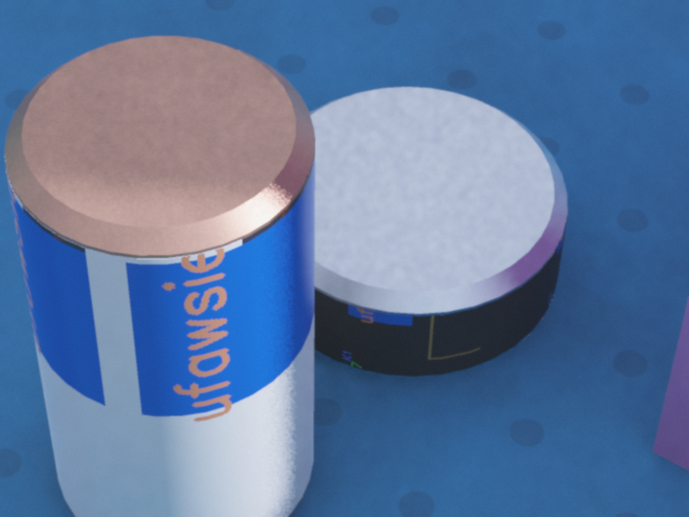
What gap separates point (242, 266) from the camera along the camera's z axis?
38.9cm

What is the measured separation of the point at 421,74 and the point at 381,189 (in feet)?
0.30

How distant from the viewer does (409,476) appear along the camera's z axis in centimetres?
48.7

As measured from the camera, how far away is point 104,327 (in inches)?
15.69

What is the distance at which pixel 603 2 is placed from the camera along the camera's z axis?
0.61m

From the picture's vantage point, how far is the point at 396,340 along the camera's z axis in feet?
1.61

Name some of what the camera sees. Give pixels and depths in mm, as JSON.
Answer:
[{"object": "can", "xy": [431, 232], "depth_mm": 497}]

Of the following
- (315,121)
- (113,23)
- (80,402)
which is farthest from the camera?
(113,23)

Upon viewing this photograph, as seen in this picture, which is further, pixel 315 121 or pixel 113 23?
pixel 113 23

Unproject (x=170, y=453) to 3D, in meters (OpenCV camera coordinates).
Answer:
(-0.040, 0.045, 0.429)

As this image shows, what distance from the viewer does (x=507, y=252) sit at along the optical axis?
0.49 meters

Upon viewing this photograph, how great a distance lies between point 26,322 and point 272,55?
12.9cm

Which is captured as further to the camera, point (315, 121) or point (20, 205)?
point (315, 121)

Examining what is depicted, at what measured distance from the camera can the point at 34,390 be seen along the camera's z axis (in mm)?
504

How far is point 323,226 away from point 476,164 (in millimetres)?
48

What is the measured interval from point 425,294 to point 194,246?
11.6cm

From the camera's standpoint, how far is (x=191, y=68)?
0.41 meters

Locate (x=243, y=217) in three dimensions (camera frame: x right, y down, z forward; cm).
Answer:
(-2.1, -0.8, 38.3)
